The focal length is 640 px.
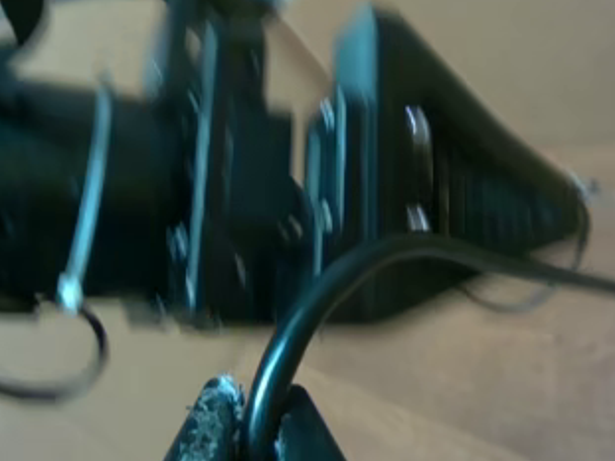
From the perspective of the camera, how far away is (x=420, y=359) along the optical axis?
28.85 inches

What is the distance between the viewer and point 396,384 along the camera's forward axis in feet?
2.402

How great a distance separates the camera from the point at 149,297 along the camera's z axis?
15.3cm

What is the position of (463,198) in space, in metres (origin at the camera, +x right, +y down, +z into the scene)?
(0.036, -0.008, 0.150)

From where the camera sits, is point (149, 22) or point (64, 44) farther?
point (149, 22)

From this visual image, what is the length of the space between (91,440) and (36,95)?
0.810 meters

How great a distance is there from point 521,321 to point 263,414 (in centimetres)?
63.4

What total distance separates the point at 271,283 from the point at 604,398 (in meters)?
0.515

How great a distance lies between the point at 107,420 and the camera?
2.863 ft

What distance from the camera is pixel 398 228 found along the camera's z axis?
0.130m

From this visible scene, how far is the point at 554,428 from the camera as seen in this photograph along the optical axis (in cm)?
57.7

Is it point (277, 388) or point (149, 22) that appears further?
point (149, 22)

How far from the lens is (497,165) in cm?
15.1

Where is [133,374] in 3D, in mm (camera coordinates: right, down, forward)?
(-242, 199, 893)

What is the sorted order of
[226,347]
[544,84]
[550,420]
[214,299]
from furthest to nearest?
[226,347], [544,84], [550,420], [214,299]

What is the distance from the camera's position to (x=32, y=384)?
81.6 cm

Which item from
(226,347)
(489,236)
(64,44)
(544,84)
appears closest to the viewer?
(489,236)

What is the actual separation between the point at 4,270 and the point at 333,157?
0.256 feet

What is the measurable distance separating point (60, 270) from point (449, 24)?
2.227ft

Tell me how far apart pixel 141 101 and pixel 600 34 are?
601 mm

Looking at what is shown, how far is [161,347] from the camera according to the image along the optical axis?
913 mm

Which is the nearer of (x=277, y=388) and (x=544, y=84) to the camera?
(x=277, y=388)

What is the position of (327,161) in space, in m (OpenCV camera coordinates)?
(0.004, -0.014, 0.127)
